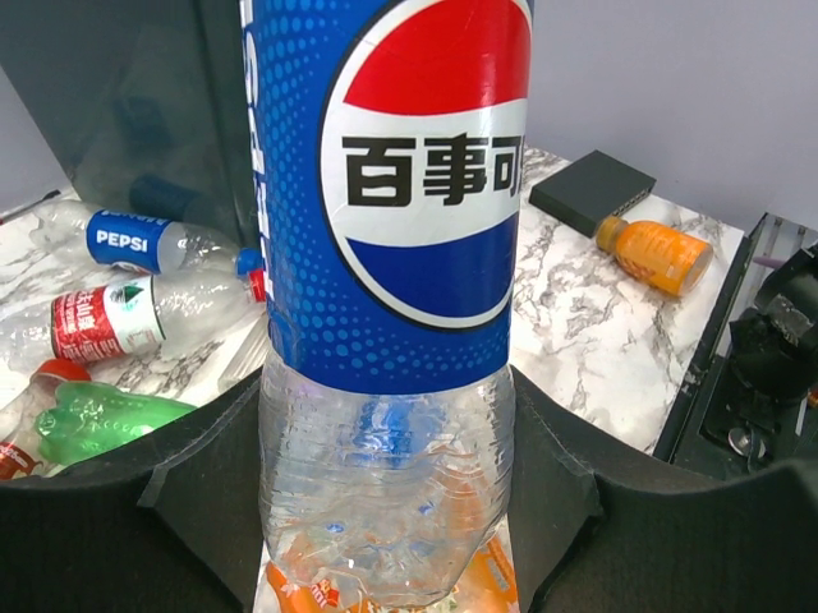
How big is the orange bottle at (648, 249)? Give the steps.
True span ~ 12.1 cm
Opposite edges: (601, 227), (702, 274)
Span in pixels = sqrt((702 - 601)**2 + (274 - 227)**2) = 111 px
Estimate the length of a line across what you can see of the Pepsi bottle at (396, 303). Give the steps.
True span ~ 4.8 cm
Opposite edges: (267, 303), (510, 303)
Span in pixels = 510 - 267 = 243 px
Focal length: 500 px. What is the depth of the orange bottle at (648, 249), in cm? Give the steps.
Distance = focal length * true span / span in pixels = 500 * 12.1 / 111 = 54.5 cm
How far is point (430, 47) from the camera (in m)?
0.072
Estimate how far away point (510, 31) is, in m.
0.077
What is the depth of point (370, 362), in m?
0.090
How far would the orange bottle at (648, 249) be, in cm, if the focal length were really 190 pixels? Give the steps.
Distance = focal length * true span / span in pixels = 190 * 12.1 / 111 = 20.7 cm
